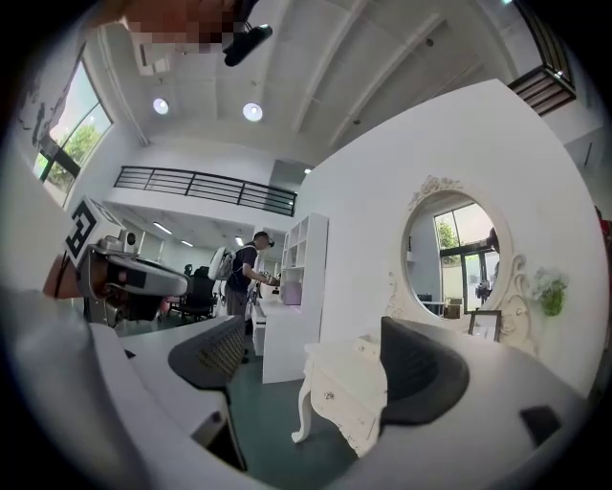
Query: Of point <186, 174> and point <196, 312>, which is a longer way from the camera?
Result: Point <186, 174>
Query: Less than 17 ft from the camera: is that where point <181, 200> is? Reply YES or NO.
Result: YES
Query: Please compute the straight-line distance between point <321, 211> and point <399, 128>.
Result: 4.5 ft
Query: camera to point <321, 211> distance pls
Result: 6.7 ft
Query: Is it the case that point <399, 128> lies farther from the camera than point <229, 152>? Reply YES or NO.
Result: NO
